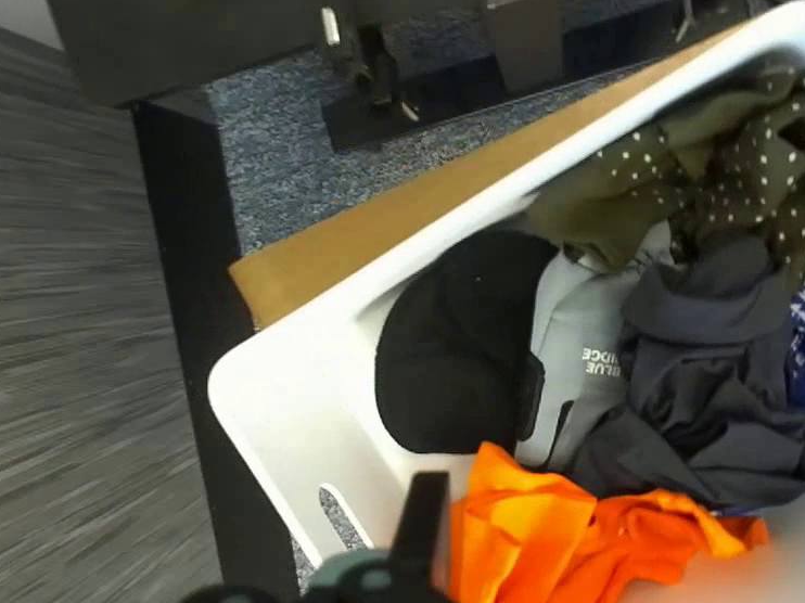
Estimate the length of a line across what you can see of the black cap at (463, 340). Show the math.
Real span ≈ 10.1 cm
Edge pixels: (381, 332), (529, 348)
Apparent span = √((529 − 381)² + (348 − 332)²) = 149 px
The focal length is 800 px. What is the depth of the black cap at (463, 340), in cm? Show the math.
Depth = focal length × real span ÷ apparent span = 800 × 10.1 ÷ 149 = 54.2 cm
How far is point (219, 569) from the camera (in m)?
1.094
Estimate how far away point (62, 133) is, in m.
0.869
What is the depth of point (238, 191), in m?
1.302
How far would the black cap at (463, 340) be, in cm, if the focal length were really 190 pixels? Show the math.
Depth = focal length × real span ÷ apparent span = 190 × 10.1 ÷ 149 = 12.9 cm
